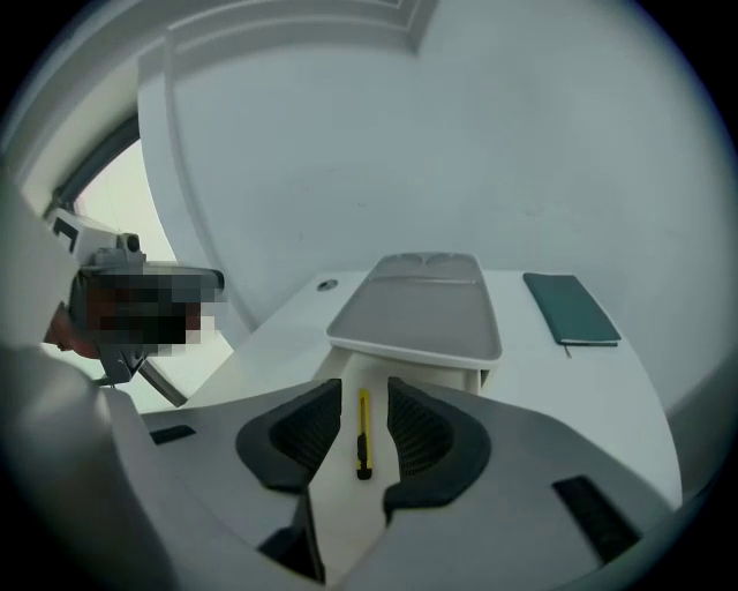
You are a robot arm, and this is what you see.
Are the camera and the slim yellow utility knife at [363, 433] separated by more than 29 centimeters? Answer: no
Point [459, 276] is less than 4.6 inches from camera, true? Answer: no
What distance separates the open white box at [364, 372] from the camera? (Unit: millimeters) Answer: around 232 millimeters
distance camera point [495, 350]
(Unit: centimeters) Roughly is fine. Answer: around 14 centimeters
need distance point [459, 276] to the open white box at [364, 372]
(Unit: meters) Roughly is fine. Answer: around 0.20 meters
